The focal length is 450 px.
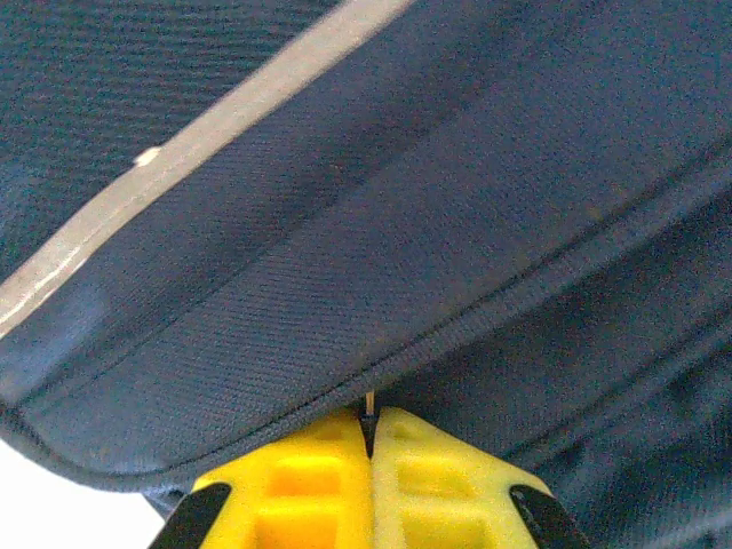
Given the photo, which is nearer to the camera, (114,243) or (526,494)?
(526,494)

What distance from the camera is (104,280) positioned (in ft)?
0.28

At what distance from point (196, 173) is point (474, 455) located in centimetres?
6.7

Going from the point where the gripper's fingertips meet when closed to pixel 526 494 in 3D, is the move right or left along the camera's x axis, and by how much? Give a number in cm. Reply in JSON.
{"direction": "right", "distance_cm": 2.1}

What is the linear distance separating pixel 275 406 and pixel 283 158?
4.3 centimetres

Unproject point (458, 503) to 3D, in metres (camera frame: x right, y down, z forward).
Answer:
(0.012, 0.030, 0.059)

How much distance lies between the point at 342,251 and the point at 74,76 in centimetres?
5.6

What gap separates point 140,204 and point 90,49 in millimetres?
27

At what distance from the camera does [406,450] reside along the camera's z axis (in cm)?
7.3

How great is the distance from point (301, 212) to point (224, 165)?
1.6 cm

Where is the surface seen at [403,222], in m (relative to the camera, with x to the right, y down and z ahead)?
(0.007, -0.009, 0.079)

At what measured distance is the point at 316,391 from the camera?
0.08m

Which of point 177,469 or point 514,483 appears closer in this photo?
point 514,483

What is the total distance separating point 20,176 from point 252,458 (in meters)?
0.07

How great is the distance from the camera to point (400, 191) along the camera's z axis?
79mm

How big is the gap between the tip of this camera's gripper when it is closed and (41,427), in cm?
7.1

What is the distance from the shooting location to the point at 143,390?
0.293 ft

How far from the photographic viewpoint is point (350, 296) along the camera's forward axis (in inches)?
3.13

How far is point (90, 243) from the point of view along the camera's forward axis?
8.3cm

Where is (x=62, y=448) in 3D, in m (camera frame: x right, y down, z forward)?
(-0.065, 0.038, 0.096)

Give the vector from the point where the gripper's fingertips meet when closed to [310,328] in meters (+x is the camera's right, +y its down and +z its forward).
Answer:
(-0.011, -0.024, -0.014)

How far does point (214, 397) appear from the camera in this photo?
0.08 meters

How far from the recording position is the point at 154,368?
88mm
